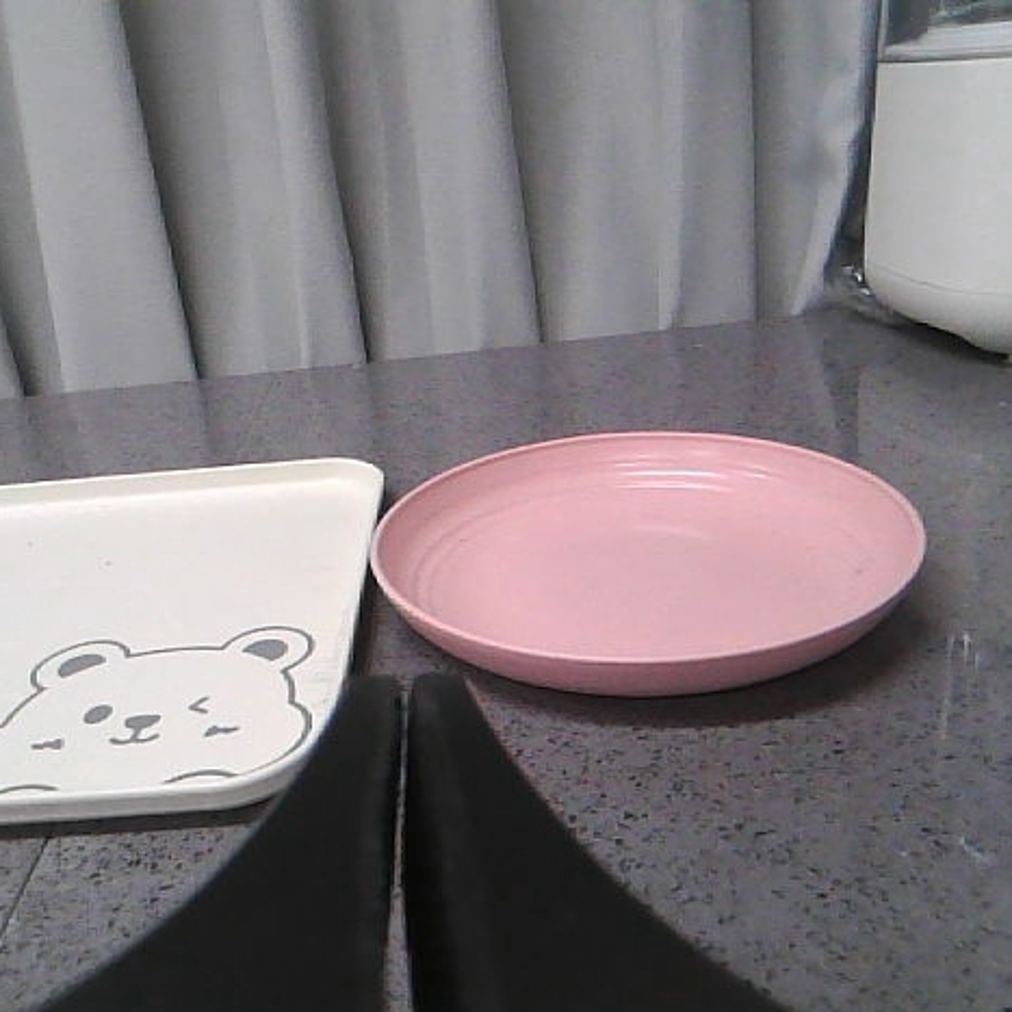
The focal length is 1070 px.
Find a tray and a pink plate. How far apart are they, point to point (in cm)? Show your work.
Tray: pixel (107, 644), depth ≈ 41.6 cm
Pink plate: pixel (636, 564), depth ≈ 42.1 cm
Difference across the image ≈ 20.8 cm
Depth difference = 42.1 - 41.6 = 0.5 cm
Distance = √(difference across the image² + depth difference²) = √(20.8² + 0.5²) = 20.8 cm
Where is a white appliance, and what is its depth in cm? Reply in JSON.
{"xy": [982, 211], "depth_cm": 58.2}
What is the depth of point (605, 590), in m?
0.41
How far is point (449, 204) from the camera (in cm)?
76.0
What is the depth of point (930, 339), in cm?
68.2
